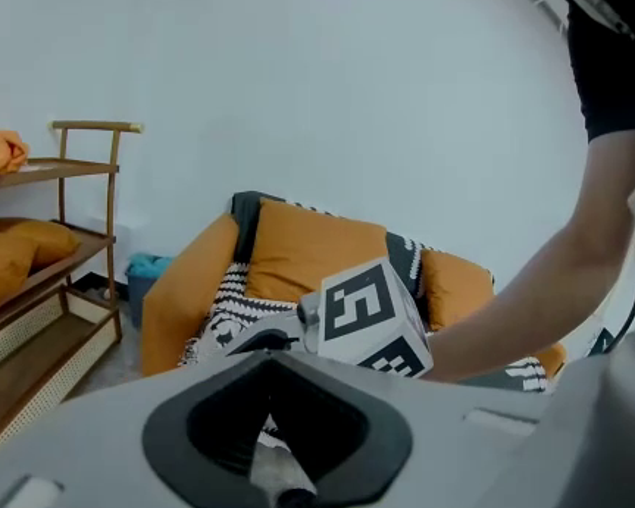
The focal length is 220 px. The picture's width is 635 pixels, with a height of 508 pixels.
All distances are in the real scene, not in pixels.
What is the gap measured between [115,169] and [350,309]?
708mm

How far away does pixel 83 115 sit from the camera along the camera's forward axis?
49.4 cm

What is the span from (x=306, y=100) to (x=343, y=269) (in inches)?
27.21

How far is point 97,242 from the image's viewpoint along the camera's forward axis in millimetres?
457

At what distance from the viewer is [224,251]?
2.136 feet

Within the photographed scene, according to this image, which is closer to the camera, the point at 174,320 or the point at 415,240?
the point at 174,320

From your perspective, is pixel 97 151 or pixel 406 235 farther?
pixel 406 235

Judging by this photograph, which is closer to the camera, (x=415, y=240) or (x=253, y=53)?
(x=253, y=53)

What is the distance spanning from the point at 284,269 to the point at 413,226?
74.2 centimetres

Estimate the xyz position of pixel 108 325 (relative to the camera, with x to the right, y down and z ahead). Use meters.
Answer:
(-0.705, 0.262, 0.536)

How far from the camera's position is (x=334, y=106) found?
2.720 ft

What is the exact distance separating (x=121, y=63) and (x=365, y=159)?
3.853 feet

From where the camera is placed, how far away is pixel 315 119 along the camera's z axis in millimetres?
836

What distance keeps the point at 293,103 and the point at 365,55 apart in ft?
1.31

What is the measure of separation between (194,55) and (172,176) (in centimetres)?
54.0

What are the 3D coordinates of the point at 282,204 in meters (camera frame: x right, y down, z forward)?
(-0.129, -0.189, 0.824)

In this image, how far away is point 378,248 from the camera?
870mm

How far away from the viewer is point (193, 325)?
0.40 m

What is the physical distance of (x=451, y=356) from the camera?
0.619ft

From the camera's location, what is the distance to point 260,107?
0.77m

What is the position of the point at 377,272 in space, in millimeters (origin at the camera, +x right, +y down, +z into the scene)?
(45, 14, 168)
